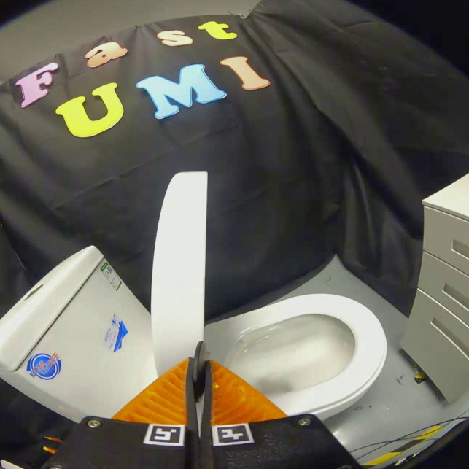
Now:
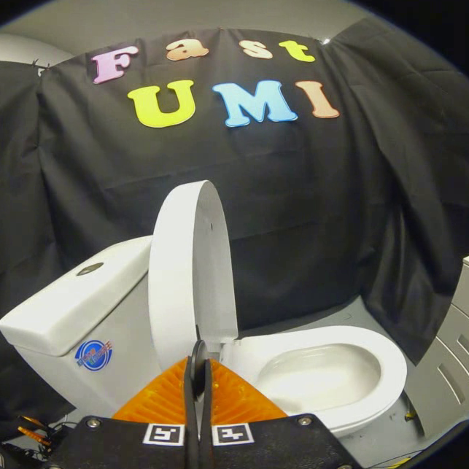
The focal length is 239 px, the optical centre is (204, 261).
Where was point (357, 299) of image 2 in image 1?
[334, 259]
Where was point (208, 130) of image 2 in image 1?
[139, 127]
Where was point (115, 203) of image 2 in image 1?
[68, 220]
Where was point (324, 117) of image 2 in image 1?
[255, 88]
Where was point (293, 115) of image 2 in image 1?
[222, 93]
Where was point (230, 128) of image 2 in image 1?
[160, 119]
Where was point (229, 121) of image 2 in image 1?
[158, 113]
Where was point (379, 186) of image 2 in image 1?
[327, 144]
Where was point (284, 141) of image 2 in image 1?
[218, 120]
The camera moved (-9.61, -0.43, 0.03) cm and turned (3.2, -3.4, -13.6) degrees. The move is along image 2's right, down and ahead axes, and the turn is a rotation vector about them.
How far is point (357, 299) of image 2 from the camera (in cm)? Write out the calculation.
Same point in image 1: (334, 259)
Lens distortion: too large to triangulate
Depth ≈ 117.0 cm
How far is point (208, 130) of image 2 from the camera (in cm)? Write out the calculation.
Same point in image 1: (139, 127)
Lens distortion: too large to triangulate
Depth ≈ 94.5 cm
